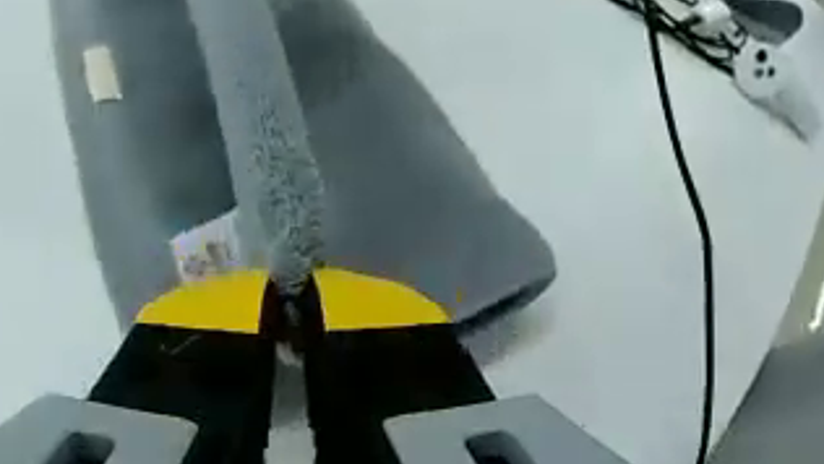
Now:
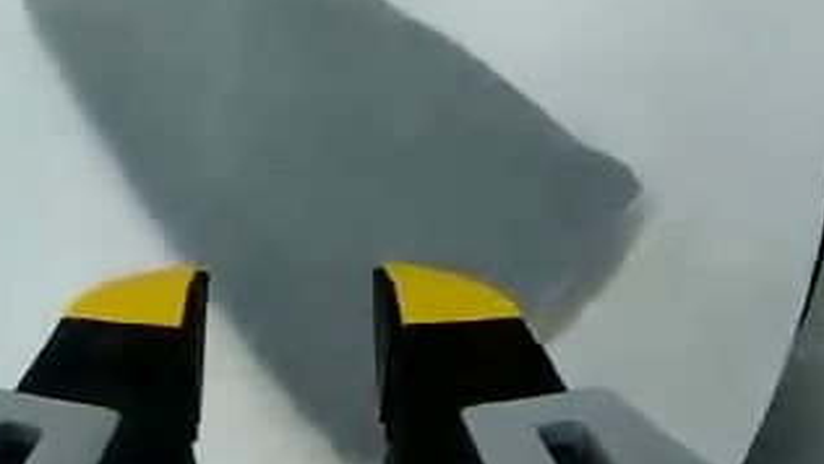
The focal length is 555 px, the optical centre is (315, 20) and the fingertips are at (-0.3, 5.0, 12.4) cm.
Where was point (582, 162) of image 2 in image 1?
[498, 216]
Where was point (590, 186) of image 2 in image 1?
[500, 250]
